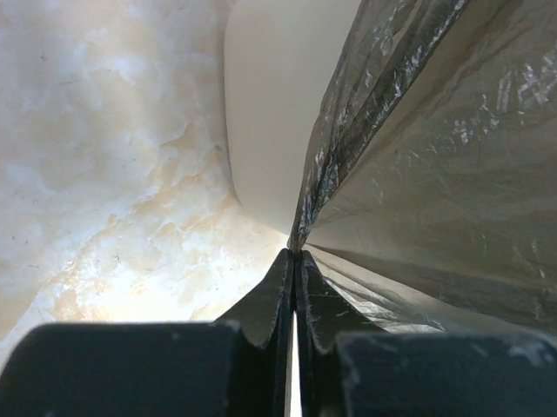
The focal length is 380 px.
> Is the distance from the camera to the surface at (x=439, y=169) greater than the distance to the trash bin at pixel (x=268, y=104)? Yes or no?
no
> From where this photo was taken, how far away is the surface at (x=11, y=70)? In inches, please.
approx. 8.1 in
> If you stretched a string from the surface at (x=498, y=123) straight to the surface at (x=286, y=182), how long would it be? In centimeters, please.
approx. 13.4 cm
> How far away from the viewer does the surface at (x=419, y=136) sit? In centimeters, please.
approx. 14.0 cm
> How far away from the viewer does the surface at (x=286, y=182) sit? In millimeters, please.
approx. 239 mm
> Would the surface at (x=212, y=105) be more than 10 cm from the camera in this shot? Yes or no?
yes
